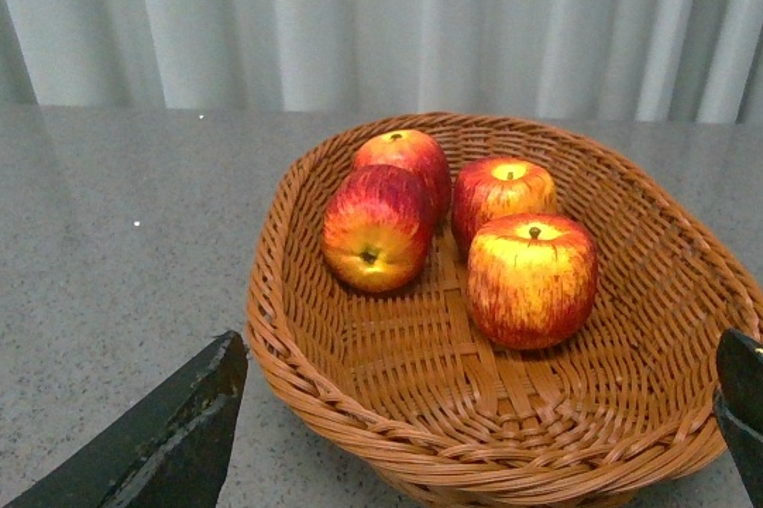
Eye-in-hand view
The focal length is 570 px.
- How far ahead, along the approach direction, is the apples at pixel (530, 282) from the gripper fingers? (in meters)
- The apples at pixel (530, 282) is 0.135 m ahead.
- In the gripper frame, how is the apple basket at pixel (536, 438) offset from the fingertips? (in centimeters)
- Move the gripper 4.1 cm to the right, 13.4 cm down and 8.7 cm forward.
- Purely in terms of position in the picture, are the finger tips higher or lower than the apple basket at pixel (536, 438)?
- The finger tips are higher in the picture.
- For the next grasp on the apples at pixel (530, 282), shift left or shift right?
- Looks like right.
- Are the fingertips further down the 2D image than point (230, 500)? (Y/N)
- N.
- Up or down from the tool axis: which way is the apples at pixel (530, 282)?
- In gripper coordinates, pointing straight at the apples at pixel (530, 282) requires the gripper to move down.
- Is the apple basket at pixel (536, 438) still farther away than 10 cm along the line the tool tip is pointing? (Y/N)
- N
